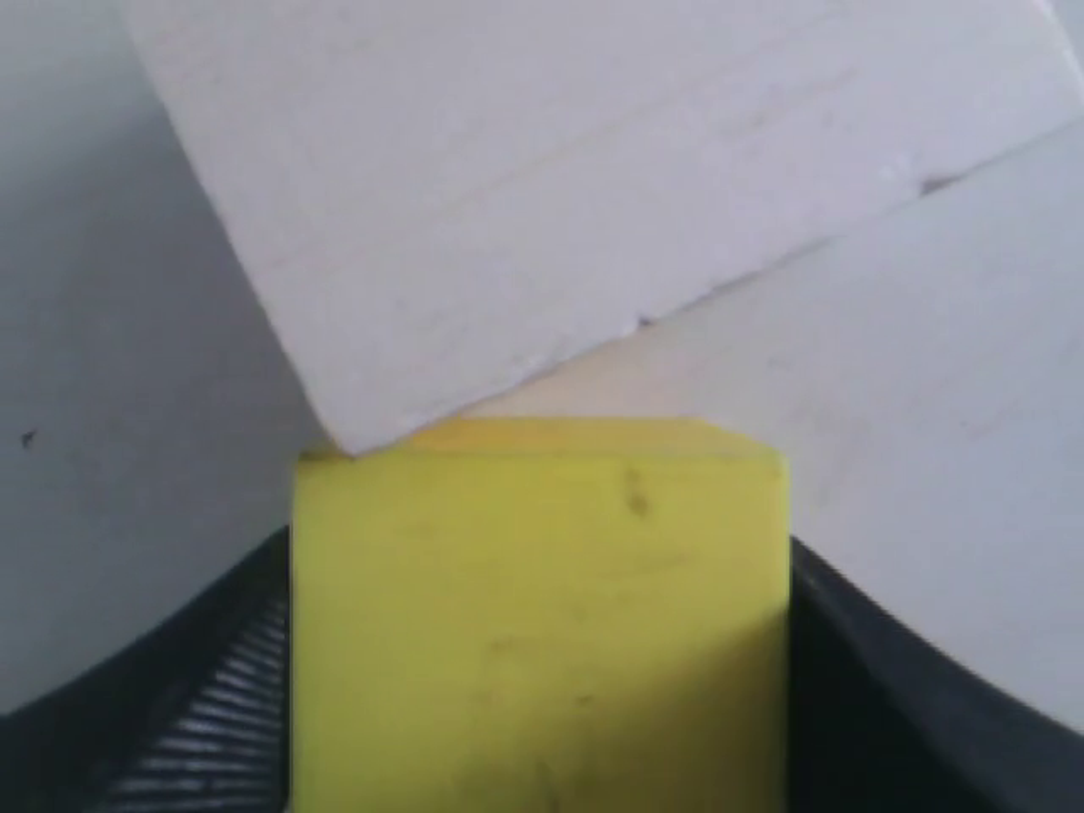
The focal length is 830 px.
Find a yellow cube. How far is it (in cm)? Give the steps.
Location: (539, 605)
Edges: (293, 616), (785, 616)
Size in pixels = 785 - 293 = 492 px
Physical size ≈ 5.5 cm
Distance = focal length * physical size / size in pixels = 830 * 5.5 / 492 = 9.3 cm
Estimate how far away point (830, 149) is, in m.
0.078
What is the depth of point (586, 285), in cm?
7.9
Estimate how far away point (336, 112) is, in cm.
7.9
